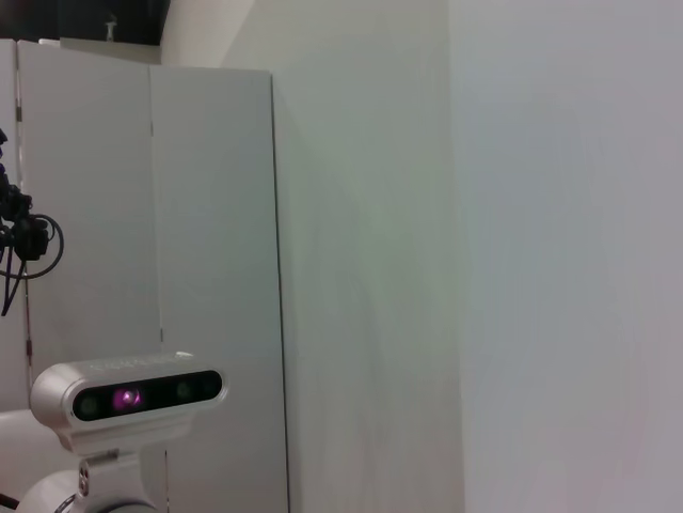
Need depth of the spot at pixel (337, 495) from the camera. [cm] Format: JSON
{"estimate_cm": 123.1}
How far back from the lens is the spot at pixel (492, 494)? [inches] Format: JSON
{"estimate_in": 28.0}
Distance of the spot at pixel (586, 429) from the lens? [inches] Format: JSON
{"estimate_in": 22.1}
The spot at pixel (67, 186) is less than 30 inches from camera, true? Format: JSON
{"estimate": false}
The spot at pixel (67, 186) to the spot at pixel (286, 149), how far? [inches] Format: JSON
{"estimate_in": 17.6}
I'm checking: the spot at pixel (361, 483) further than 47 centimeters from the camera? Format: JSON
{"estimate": true}
